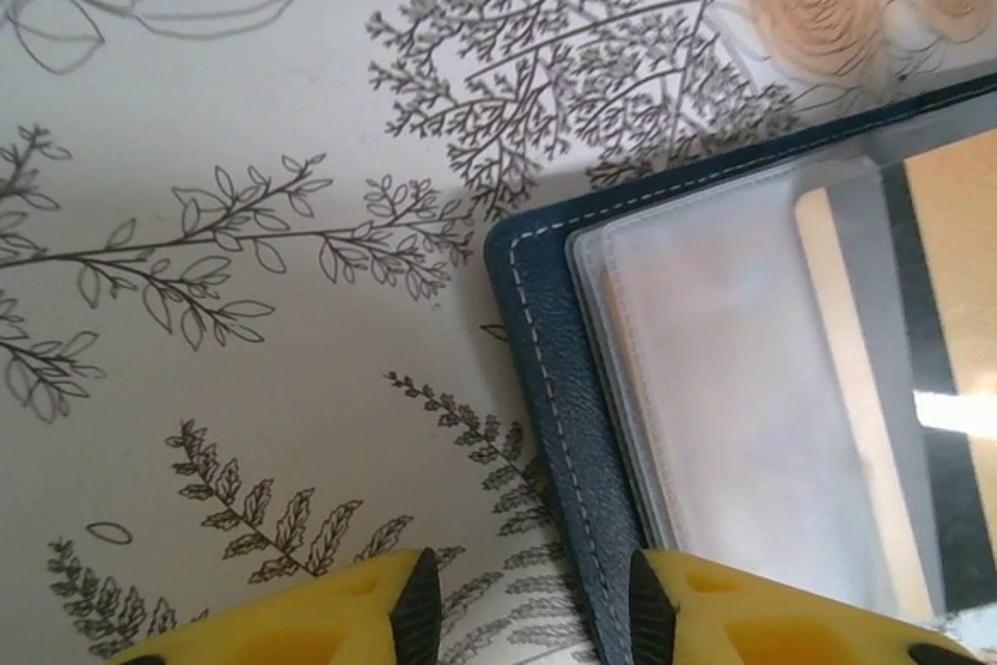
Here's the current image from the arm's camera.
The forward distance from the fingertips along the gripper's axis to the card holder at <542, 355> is 0.02 m.
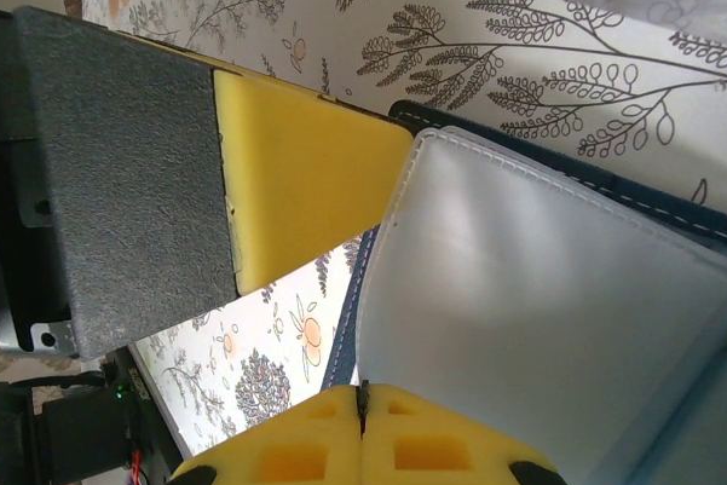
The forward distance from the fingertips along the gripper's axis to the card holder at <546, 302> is 0.01 m.
